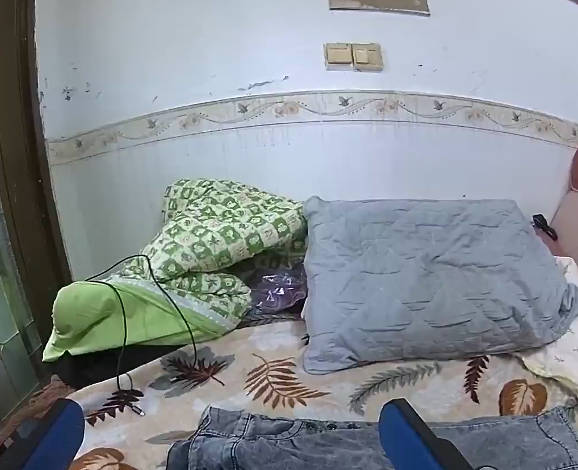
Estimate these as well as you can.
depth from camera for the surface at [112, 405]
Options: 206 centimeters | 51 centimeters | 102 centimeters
51 centimeters
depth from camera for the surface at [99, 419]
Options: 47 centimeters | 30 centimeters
47 centimeters
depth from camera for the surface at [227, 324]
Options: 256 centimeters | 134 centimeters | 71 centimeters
71 centimeters
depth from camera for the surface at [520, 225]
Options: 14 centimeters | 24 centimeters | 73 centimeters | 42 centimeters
73 centimeters
